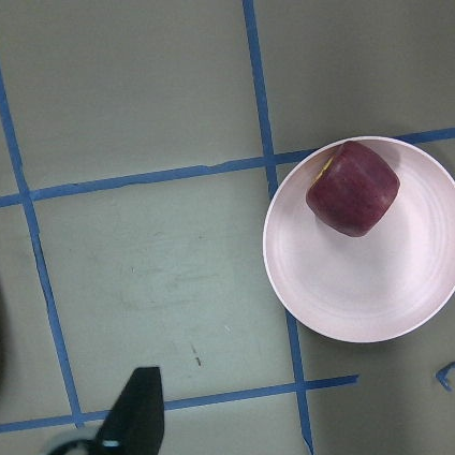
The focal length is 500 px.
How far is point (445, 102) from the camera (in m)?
0.471
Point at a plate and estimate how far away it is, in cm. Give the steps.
Position in the image: (373, 280)
Endpoints: (292, 313), (440, 165)
Size in the image = sqrt((440 - 292)**2 + (313 - 165)**2) = 209 px
True size ~ 19.4 cm
Distance = focal length * true size / size in the image = 500 * 19.4 / 209 = 46.4 cm
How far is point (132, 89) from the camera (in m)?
0.463
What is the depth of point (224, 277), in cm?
50.2
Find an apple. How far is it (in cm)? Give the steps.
Position in the image: (354, 188)
Endpoints: (329, 226), (378, 155)
Size in the image = sqrt((378 - 329)**2 + (226 - 155)**2) = 86 px
True size ~ 7.2 cm
Distance = focal length * true size / size in the image = 500 * 7.2 / 86 = 41.9 cm
